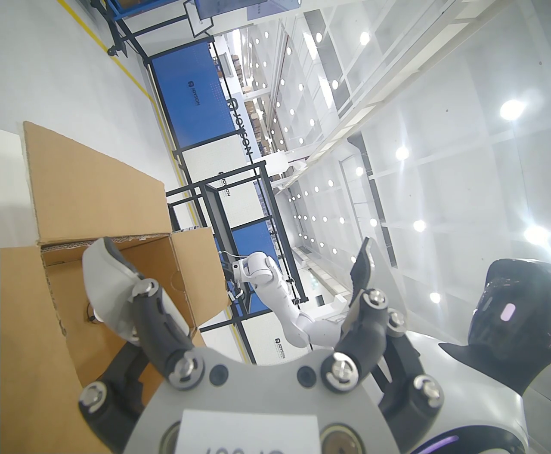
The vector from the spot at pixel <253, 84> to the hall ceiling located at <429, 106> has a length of 4.50 metres.
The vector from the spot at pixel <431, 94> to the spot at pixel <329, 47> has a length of 2.54 metres.
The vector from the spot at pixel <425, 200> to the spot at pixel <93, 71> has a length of 5.86 metres.
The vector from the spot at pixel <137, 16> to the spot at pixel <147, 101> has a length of 0.96 metres.
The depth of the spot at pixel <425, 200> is 4.45 metres.
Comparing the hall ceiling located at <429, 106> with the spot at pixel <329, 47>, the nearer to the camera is the hall ceiling located at <429, 106>.
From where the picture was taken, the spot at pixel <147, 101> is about 2.61 metres away.
